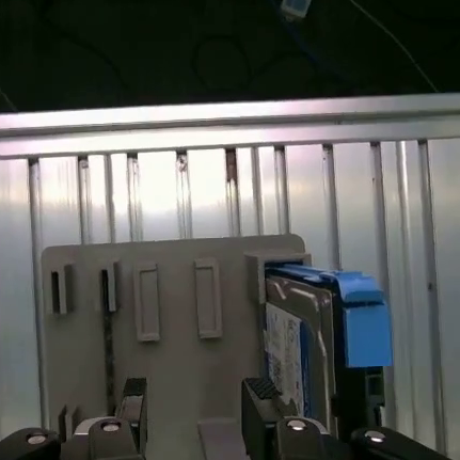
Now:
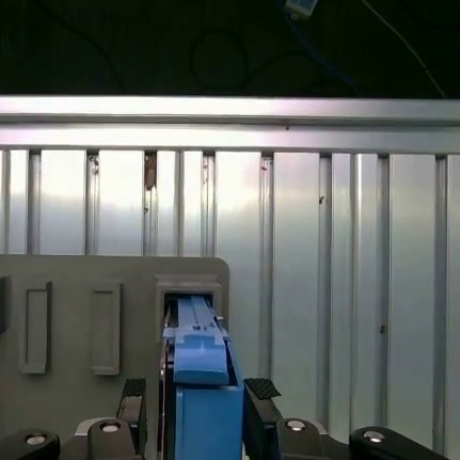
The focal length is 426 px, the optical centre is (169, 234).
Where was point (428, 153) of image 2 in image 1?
[459, 137]
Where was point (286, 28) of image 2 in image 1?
[282, 30]
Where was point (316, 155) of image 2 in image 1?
[367, 144]
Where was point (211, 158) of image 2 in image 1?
[280, 152]
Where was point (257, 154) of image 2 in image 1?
[319, 146]
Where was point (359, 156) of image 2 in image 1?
[402, 143]
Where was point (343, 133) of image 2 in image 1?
[387, 125]
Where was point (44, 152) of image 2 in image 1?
[140, 154]
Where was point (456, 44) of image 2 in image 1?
[440, 37]
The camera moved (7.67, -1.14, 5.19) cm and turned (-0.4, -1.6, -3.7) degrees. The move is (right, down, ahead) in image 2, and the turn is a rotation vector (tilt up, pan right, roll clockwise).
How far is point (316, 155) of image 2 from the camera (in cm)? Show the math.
Same point in image 1: (367, 144)
Lens distortion: small
With the camera's turn undone = (367, 144) rotated by (0.4, 1.6, 3.7) degrees = (388, 153)
Parallax in x = 388 - 316 = 72 px
Pixels from centre = 388 - 169 = 219 px
Depth = (focal length * move right - pixels from centre * move ahead) / parallax = (426 * 7.67 - 219 * 5.19) / 72 = (3267.42 - 1136.61) / 72 = 2130.81 / 72 = 29.6 cm
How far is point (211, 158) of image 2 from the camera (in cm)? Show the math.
Same point in image 1: (280, 152)
Lens distortion: small
With the camera's turn undone = (280, 152) rotated by (0.4, 1.6, 3.7) degrees = (298, 156)
Parallax in x = 298 - 211 = 87 px
Pixels from centre = 298 - 169 = 129 px
Depth = (focal length * move right - pixels from centre * move ahead) / parallax = (426 * 7.67 - 129 * 5.19) / 87 = (3267.42 - 669.51) / 87 = 2597.91 / 87 = 29.9 cm
